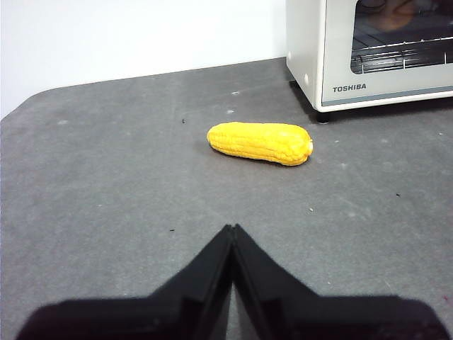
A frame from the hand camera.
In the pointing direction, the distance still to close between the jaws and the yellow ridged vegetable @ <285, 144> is 23 centimetres.
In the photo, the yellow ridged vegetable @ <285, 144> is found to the right of the gripper.
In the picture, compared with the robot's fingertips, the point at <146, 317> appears lower.
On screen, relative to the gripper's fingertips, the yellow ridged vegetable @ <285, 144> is higher.
